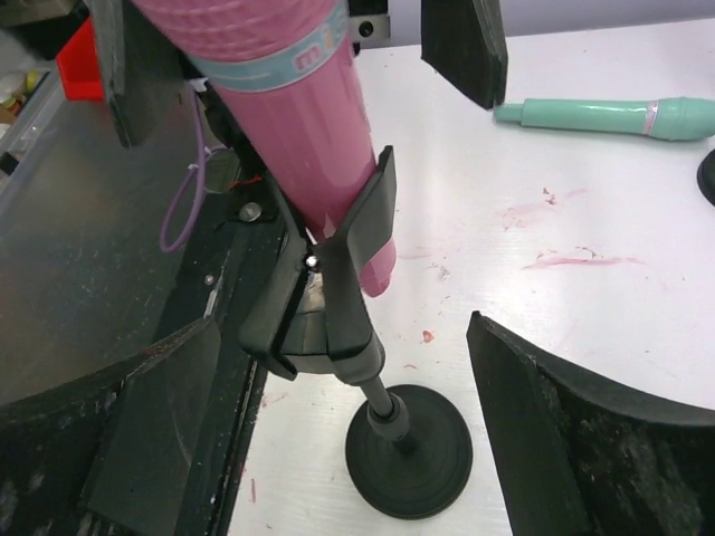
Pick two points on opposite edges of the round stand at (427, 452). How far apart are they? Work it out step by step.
Actual span ≈ 10.8 cm
Endpoints: (346, 452), (472, 452)
Apparent span = 472 − 346 = 126 px
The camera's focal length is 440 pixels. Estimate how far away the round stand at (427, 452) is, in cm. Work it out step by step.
Distance = focal length × actual span ÷ apparent span = 440 × 10.8 ÷ 126 = 37.7 cm
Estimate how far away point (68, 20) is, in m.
2.14
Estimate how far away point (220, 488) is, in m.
0.40
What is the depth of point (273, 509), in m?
0.38
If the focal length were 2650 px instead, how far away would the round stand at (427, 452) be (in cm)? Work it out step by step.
Distance = focal length × actual span ÷ apparent span = 2650 × 10.8 ÷ 126 = 227.1 cm
